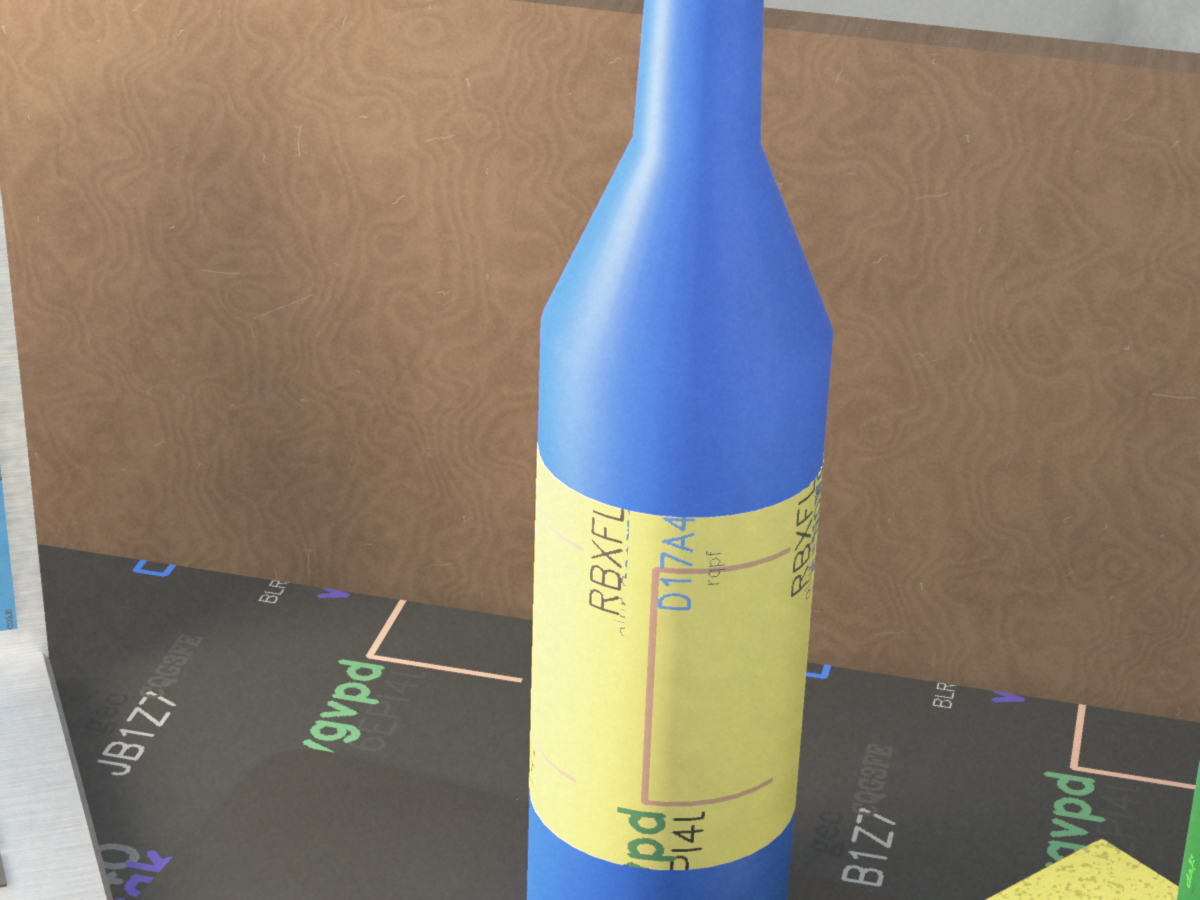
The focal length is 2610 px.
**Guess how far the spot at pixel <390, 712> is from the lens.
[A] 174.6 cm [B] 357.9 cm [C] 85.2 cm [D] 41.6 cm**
C

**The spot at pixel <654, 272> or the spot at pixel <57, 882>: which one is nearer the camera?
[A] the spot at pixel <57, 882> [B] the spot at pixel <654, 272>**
B

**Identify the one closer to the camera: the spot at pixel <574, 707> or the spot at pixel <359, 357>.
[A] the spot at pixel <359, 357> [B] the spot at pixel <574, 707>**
B

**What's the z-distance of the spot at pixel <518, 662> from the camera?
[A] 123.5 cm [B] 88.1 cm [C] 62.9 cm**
B

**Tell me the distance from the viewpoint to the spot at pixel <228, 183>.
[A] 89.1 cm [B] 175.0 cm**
A

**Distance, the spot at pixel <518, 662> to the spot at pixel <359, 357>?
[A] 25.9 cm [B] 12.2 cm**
B

